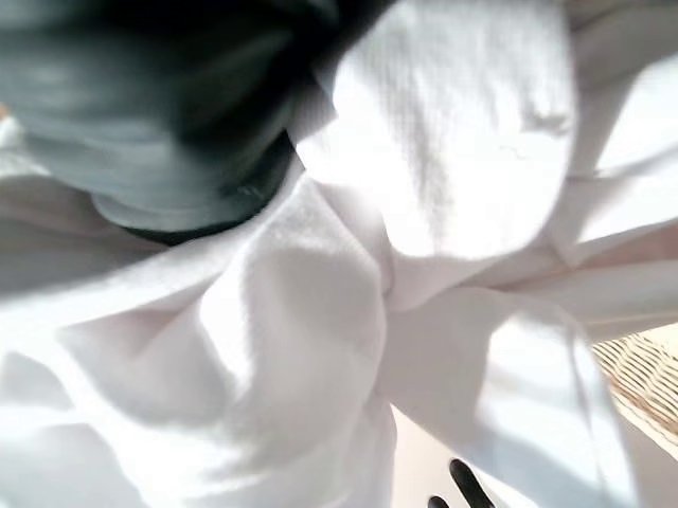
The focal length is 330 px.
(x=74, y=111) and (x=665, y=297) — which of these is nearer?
(x=74, y=111)

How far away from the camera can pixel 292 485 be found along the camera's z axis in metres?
0.082

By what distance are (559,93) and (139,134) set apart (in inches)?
3.29

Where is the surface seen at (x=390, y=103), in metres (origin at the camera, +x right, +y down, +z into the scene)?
(0.014, -0.034, 0.067)

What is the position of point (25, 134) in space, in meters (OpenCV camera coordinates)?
(-0.068, -0.031, 0.076)

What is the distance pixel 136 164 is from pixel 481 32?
75mm

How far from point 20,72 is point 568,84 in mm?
102

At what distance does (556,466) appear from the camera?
9.5cm

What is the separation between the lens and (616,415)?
93 mm

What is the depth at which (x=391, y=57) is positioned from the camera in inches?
2.63

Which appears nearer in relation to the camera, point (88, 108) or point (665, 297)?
point (88, 108)

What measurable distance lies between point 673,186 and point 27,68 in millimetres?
137

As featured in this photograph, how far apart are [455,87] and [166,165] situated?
61 mm

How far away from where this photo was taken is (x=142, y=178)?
0.073m

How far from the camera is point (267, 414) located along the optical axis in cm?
7.4

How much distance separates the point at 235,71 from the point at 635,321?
0.473 feet

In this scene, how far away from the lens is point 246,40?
0.061 m

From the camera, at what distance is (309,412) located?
8.3 cm

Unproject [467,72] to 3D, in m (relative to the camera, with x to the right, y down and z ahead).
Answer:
(0.029, -0.040, 0.067)

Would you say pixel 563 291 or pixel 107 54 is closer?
pixel 107 54

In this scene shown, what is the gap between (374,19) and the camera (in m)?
0.065
